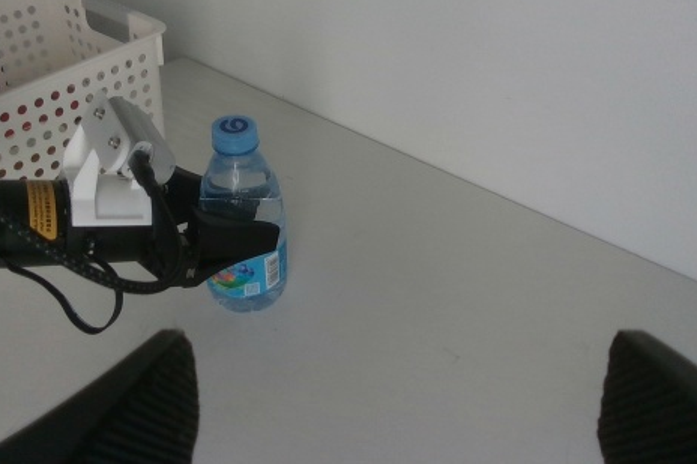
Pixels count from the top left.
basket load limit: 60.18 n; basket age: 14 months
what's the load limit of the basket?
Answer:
60.18 n
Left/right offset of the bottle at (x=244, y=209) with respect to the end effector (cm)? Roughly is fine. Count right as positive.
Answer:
-10
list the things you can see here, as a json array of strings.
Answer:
["plastic bottle with a blue cap", "black robot gripper", "silver and white camera mount", "black cables", "white perforated basket", "pale tabletop", "white wall", "dark ridged gripper fingers at the bottom edge"]
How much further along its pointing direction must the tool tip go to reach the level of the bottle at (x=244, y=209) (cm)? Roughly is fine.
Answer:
36
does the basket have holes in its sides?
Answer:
yes, its sides are covered in small round holes.
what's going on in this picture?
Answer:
a black robot gripper is closed around a small plastic bottle on a pale tabletop, with a white perforated basket behind it.
